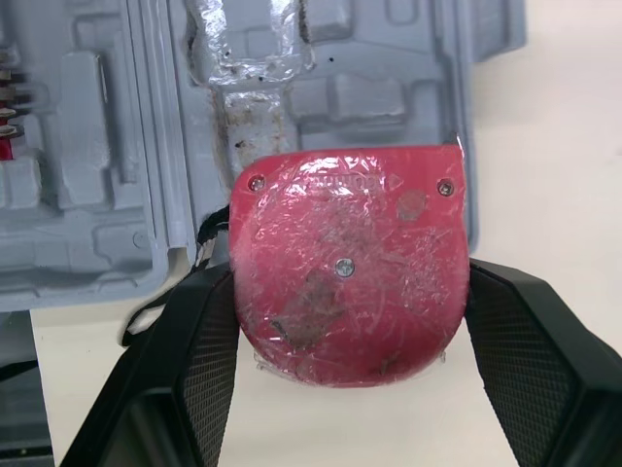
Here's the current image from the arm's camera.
the point at 363,109 depth from viewpoint: 16.1 centimetres.
the point at 93,28 observed depth: 16.0 centimetres.
camera range to the point at 177,107: 16.0 centimetres.
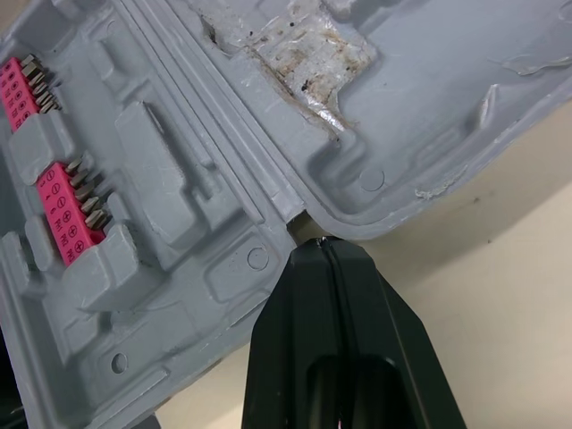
the point at 124,110 depth from viewpoint: 14.2 centimetres.
the point at 29,99 observed depth: 17.0 centimetres.
camera range to the point at 235,320: 10.6 centimetres.
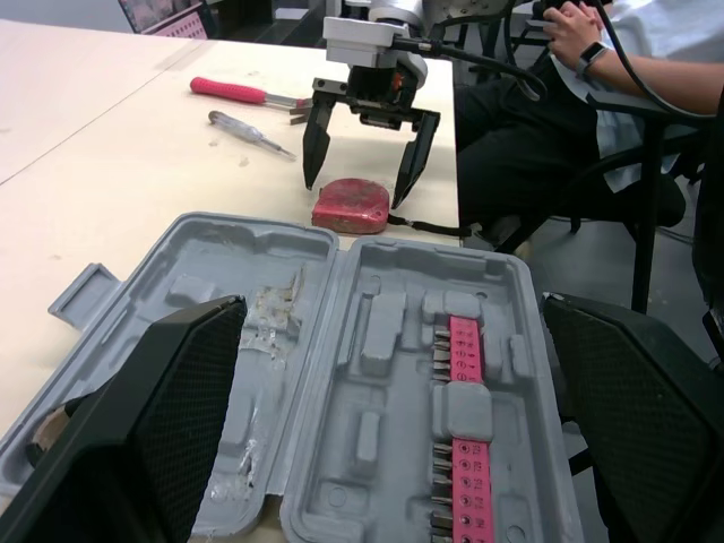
the point at 234,238 depth from viewpoint: 31.5 centimetres.
the point at 500,292 observed depth: 29.0 centimetres.
camera range to the point at 398,353: 24.3 centimetres.
